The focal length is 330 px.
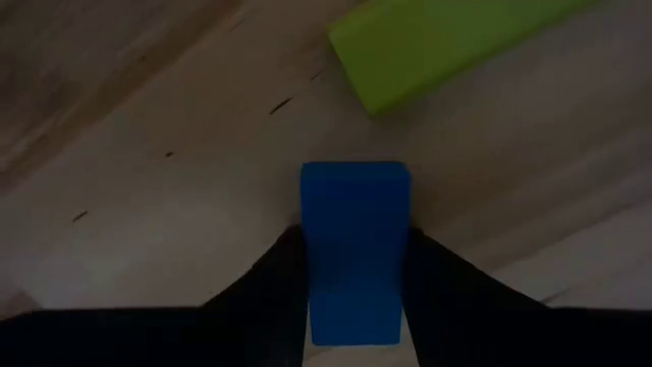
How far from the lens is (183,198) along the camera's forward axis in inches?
3.70

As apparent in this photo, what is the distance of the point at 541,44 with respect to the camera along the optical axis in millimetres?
75

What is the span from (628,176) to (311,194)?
84 millimetres

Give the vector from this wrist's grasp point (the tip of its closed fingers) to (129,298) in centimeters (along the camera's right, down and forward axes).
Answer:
(-7.7, 1.8, 0.0)

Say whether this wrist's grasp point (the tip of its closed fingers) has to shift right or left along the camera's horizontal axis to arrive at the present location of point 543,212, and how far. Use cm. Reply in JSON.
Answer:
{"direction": "right", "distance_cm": 5.0}

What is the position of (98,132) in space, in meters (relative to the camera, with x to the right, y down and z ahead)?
(-0.061, -0.015, 0.087)

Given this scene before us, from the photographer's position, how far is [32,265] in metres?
0.106

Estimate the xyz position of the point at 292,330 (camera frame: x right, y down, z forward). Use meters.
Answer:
(-0.008, 0.031, 0.071)

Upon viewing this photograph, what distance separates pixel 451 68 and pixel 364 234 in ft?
0.148

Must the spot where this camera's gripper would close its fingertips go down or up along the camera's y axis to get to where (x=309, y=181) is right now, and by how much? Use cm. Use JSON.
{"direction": "up", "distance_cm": 2.0}

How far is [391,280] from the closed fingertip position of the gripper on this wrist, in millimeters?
19

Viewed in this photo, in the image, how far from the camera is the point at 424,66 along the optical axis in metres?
0.069

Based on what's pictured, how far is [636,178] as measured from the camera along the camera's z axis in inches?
3.42

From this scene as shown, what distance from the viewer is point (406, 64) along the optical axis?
0.070 meters

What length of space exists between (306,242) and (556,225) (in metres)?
0.071

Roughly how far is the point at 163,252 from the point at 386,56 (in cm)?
8.6

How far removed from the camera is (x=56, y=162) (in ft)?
0.298

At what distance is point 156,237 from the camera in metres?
0.100

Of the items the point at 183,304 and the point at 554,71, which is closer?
the point at 554,71

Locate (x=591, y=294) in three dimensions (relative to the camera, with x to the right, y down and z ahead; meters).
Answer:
(0.082, 0.034, 0.102)

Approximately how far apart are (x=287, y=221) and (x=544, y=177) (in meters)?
0.071

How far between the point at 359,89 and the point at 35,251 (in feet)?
0.369

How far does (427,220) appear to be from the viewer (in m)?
0.094

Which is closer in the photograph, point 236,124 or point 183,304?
point 236,124
